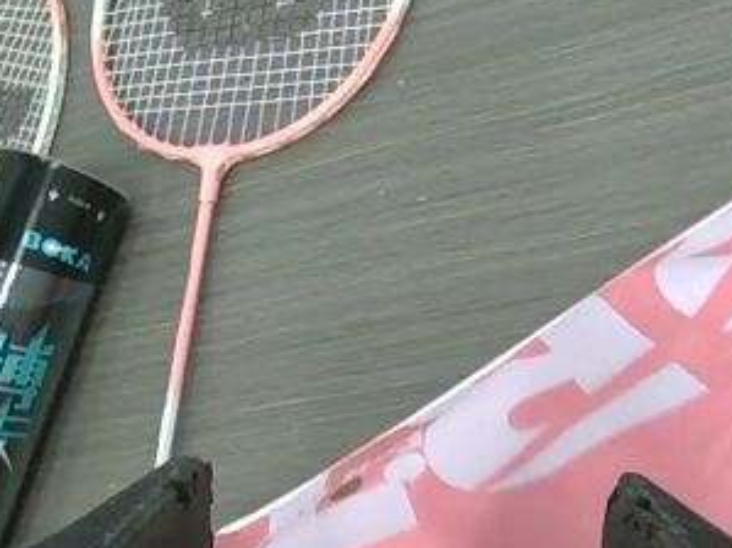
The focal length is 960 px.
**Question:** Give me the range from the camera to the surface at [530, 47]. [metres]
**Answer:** 0.456 metres.

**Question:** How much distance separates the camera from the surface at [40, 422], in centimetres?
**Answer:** 48.6 centimetres.

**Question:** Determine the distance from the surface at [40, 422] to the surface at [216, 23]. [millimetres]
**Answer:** 231 millimetres.

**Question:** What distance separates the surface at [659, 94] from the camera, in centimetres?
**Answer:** 42.2 centimetres.

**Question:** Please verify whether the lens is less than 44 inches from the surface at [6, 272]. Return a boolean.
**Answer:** True

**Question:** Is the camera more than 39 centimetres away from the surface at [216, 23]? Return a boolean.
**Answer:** True

